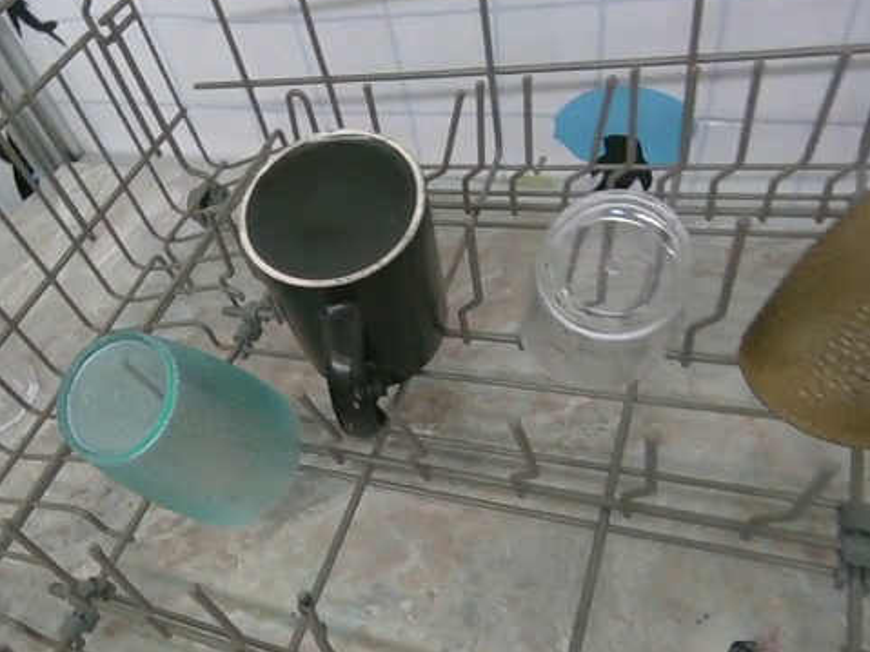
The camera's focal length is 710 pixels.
Q1. If the black handled mug near (347, 242) had been mistakenly moved to exactly where the amber tumbler near (847, 333) is, which way would it need to go back in the image, left or right?
A1. left

Q2. Would 'it's to the right of the amber tumbler near (847, 333)' be a correct hint for locating the pale teal cup near (180, 433) in this photo?
A2. no

Q3. Suppose something hits the pale teal cup near (180, 433) on the side opposite the black handled mug near (347, 242). Does the pale teal cup near (180, 433) move right or left in the image?
A3. right

